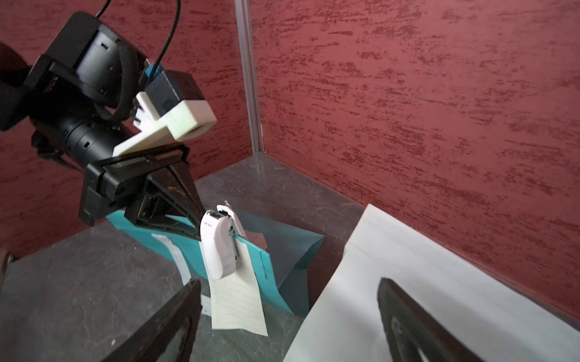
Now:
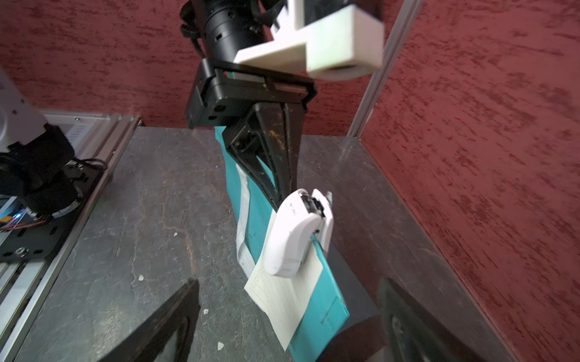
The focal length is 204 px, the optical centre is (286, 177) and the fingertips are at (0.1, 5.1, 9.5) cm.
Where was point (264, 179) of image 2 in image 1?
[181, 225]
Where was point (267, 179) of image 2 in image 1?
[183, 224]
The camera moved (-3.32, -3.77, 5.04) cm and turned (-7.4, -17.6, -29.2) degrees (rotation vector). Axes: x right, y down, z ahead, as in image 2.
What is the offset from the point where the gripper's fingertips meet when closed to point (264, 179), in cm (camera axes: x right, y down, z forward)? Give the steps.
In image 1: (181, 225)
Lens distortion: small, but non-square pixels can throw off triangulation
Depth by eye ≈ 17.2 cm
Right of the camera = (x − centre x) × depth / focal length = (264 − 286) × 17.2 / 204 = -1.9 cm
Down from the camera = (y − centre y) × depth / focal length = (179 − 177) × 17.2 / 204 = 0.2 cm
From the fingertips = (right, down, depth) − fingertips = (-1.9, 0.2, 17.2) − (0.1, 5.1, 9.5) = (-2.0, -4.9, 7.7) cm
If I closed now, would that point be between the fingertips? no
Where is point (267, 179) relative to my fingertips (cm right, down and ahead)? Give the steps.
In image 1: (183, 224)
Lens distortion: small, but non-square pixels can throw off triangulation
Depth by eye ≈ 17.2 cm
Right of the camera = (x − centre x) × depth / focal length = (267 − 286) × 17.2 / 204 = -1.6 cm
Down from the camera = (y − centre y) × depth / focal length = (179 − 177) × 17.2 / 204 = 0.2 cm
From the fingertips = (right, down, depth) − fingertips = (-1.6, 0.2, 17.2) − (0.1, 5.1, 9.5) = (-1.7, -4.9, 7.7) cm
If I closed now, would that point be between the fingertips? no
